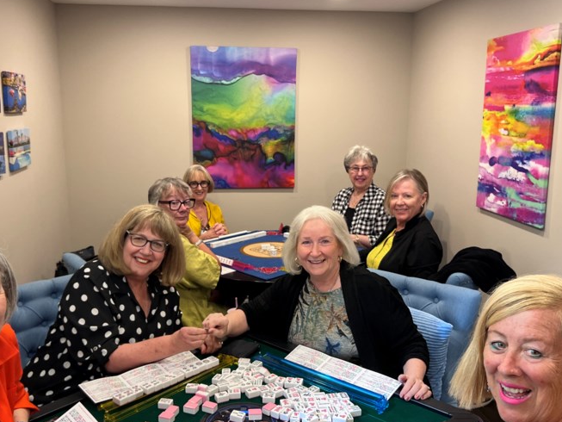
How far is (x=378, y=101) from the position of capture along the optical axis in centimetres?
523

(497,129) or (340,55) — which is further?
(340,55)

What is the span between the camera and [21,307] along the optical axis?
2282 millimetres

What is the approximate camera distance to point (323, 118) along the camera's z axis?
17.0ft

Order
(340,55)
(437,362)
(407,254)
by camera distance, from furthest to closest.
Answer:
1. (340,55)
2. (407,254)
3. (437,362)

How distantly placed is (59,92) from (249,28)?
1.92 metres

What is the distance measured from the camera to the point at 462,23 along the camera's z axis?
13.7 feet

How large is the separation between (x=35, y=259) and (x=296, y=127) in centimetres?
270

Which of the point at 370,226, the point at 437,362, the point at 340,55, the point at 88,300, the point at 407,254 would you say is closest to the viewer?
the point at 88,300

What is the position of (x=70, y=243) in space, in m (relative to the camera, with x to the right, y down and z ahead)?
(-2.10, 0.32, 4.98)

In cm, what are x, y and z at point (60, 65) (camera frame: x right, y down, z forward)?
(-210, -139, 478)

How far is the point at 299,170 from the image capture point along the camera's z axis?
5.23 m

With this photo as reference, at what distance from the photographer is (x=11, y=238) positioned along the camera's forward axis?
3461 millimetres

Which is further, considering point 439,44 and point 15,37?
point 439,44

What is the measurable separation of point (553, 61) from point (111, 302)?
284 centimetres

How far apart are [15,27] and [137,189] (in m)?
1.85

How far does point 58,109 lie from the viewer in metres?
4.72

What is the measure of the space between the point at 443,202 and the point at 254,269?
7.04 feet

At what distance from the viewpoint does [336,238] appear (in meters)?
2.17

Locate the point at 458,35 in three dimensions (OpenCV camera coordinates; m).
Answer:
(1.48, -1.47, 4.26)

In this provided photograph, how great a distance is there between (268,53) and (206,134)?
1.00 m

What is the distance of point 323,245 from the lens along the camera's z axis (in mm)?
2132

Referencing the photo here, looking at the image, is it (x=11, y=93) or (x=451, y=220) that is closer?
(x=11, y=93)
